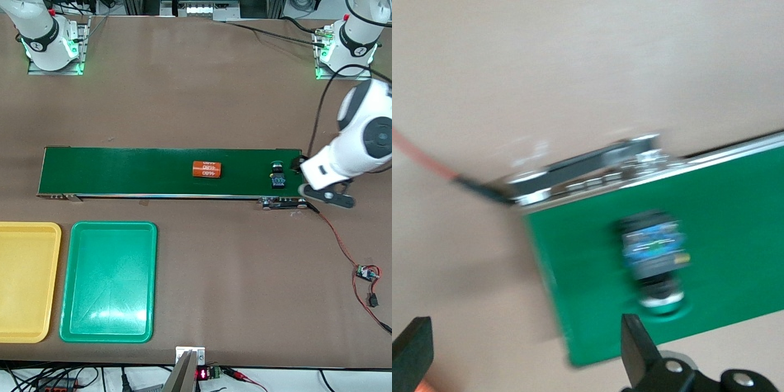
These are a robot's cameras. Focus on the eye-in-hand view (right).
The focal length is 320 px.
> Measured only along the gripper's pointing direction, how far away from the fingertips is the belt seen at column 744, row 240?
9.4 centimetres
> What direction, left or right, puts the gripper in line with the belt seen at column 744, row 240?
right
